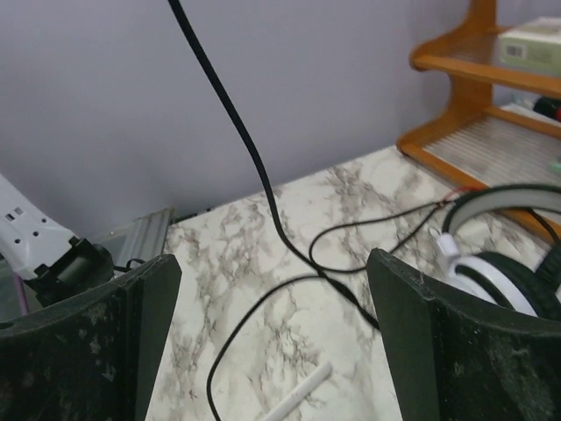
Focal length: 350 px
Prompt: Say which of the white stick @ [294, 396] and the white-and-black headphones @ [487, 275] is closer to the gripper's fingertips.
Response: white-and-black headphones

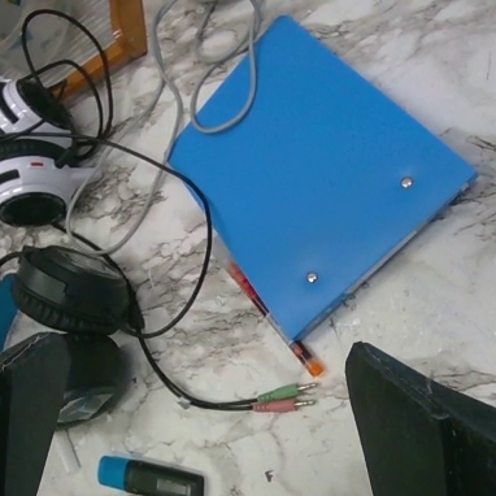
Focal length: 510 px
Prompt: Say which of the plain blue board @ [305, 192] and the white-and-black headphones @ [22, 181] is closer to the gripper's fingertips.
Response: plain blue board

